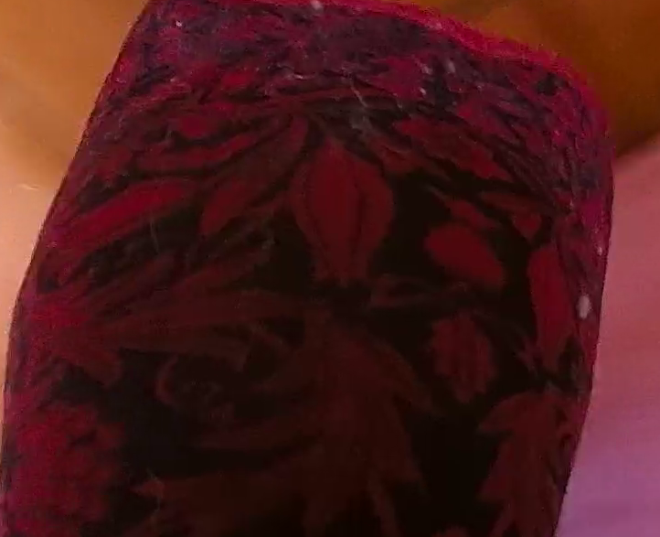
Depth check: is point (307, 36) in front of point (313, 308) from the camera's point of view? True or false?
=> false
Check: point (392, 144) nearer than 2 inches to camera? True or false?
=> false
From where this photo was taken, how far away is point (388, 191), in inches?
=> 3.1 inches
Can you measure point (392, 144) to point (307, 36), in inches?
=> 1.0 inches
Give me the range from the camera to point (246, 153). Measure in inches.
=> 3.1 inches
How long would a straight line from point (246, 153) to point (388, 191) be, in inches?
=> 0.8 inches
